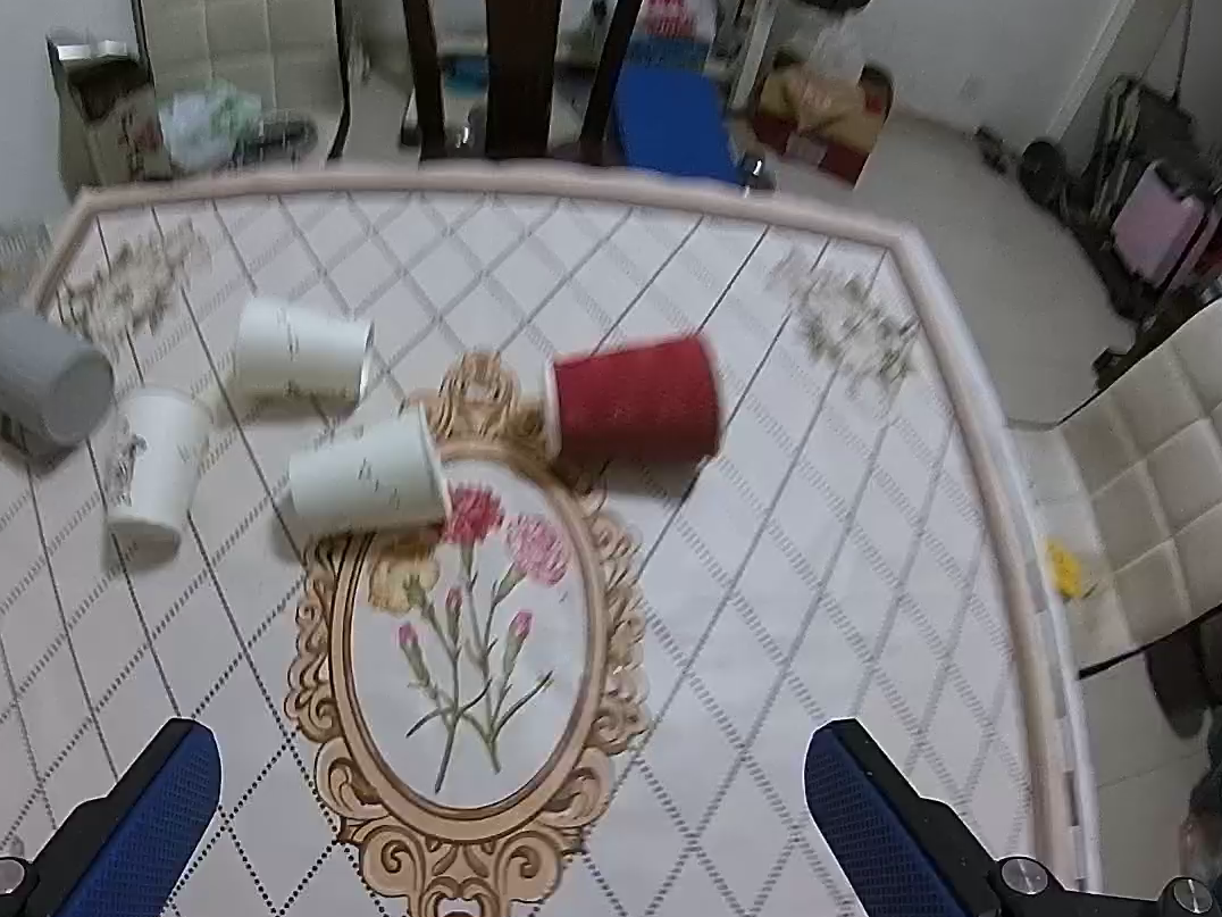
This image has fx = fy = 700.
(1) Tapping the white paper cup seen at [376, 477] on its left edge sends it which way, toward the centre or away from the centre of the image?
Solution: toward the centre
(2) If the image were rotated by four quarter turns, would the white paper cup seen at [376, 477] sit on the right or left?
Solution: left
(3) If the picture were mirrored horizontally, on which side of the red paper cup seen at [646, 401] would the grey ribbed cup seen at [35, 369] show up, left or right?
Solution: right
(4) From the camera's view, to catch the red paper cup seen at [646, 401] before it topples sideways into the grey ribbed cup seen at [35, 369], put the support on its right or left side?
Solution: left
